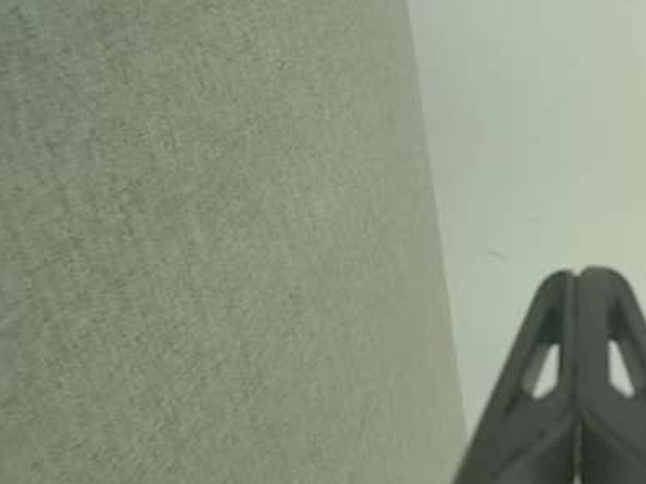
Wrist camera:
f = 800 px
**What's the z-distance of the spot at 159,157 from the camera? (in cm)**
24 cm.

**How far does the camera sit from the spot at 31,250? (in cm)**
20 cm.

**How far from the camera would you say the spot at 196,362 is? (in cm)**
25 cm.

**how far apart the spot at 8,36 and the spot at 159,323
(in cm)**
8 cm.

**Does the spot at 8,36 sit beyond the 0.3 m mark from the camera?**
No.

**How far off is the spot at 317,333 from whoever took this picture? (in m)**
0.33 m.

